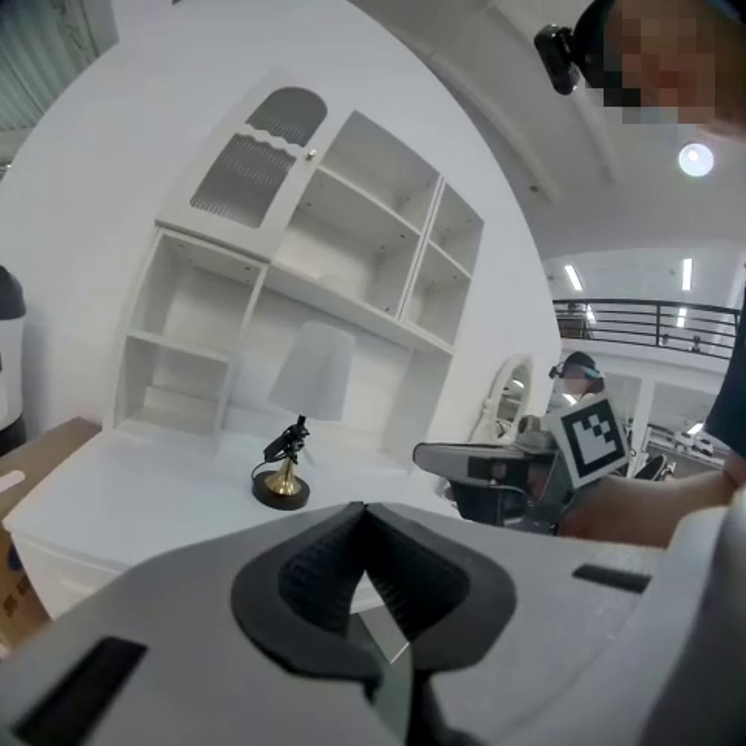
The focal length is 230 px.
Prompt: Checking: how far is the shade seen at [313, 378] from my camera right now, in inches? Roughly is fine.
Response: 16 inches

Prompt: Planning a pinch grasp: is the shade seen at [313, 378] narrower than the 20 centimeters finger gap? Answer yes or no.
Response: yes

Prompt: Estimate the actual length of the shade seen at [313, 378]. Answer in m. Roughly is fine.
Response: 0.17 meters

